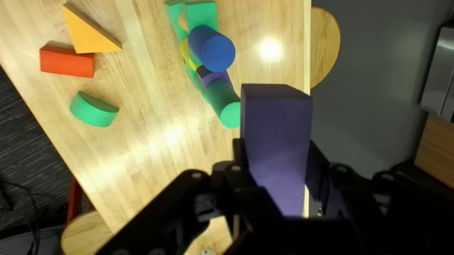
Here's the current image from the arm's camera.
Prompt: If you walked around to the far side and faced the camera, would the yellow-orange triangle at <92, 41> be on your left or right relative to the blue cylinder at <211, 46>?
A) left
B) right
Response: B

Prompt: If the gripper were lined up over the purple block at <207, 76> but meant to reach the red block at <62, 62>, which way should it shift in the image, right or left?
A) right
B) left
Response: B

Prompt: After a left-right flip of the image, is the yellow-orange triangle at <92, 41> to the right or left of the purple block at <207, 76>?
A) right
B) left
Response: A

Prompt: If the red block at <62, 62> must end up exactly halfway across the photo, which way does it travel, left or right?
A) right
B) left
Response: A

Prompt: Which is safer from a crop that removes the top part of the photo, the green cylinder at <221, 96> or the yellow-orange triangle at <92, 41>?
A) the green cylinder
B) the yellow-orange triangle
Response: A

